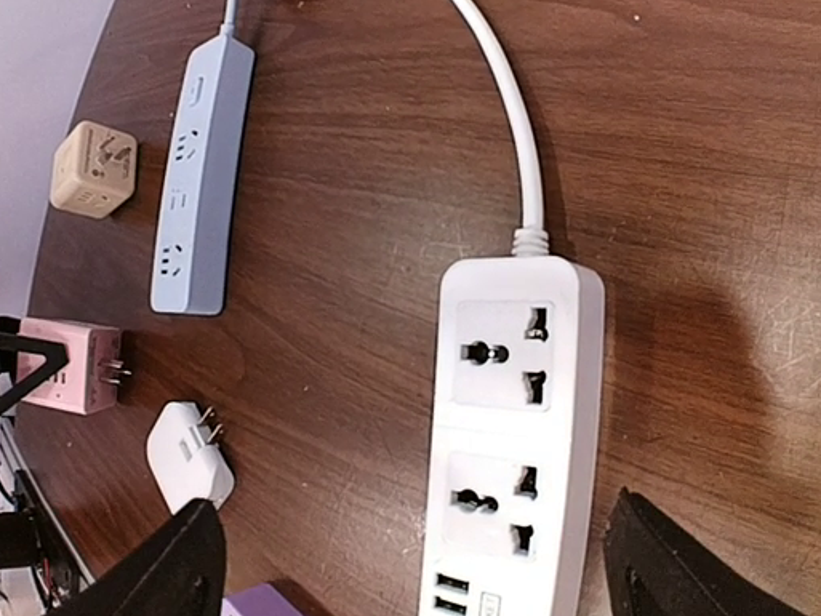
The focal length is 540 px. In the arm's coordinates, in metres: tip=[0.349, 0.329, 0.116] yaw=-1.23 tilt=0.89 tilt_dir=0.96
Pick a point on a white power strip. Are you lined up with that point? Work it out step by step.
White power strip: pixel (520, 327)
Spot straight below the gripper: (554, 477)
Error right in the image: about -0.009 m
Error up in the image: about 0.047 m
Image right, in the arm's axes = (cos(yaw), sin(yaw)) = (cos(-1.23), sin(-1.23)) = (0.334, -0.942)
Image up, in the arm's axes = (-sin(yaw), cos(yaw)) = (0.942, 0.334)
Move = error right * image right + error up * image up = -0.009 * (0.334, -0.942) + 0.047 * (0.942, 0.334) = (0.041, 0.024) m
New position = tip + move = (0.349, 0.329) + (0.041, 0.024) = (0.390, 0.353) m
Distance to move = sqrt(0.041^2 + 0.024^2) = 0.048 m
Lined up (within 0.02 m)? 0.048 >= 0.02, so no
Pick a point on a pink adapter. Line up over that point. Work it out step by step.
Pink adapter: pixel (84, 389)
Spot straight below the gripper: (554, 477)
Error right in the image: about -0.326 m
Error up in the image: about 0.021 m
Image right, in the arm's axes = (cos(yaw), sin(yaw)) = (cos(-1.23), sin(-1.23)) = (0.334, -0.942)
Image up, in the arm's axes = (-sin(yaw), cos(yaw)) = (0.942, 0.334)
Move = error right * image right + error up * image up = -0.326 * (0.334, -0.942) + 0.021 * (0.942, 0.334) = (-0.089, 0.314) m
New position = tip + move = (0.349, 0.329) + (-0.089, 0.314) = (0.260, 0.643) m
Distance to move = sqrt((-0.089)^2 + 0.314^2) = 0.326 m
Lined up already (within 0.02 m)? 0.326 >= 0.02, so no
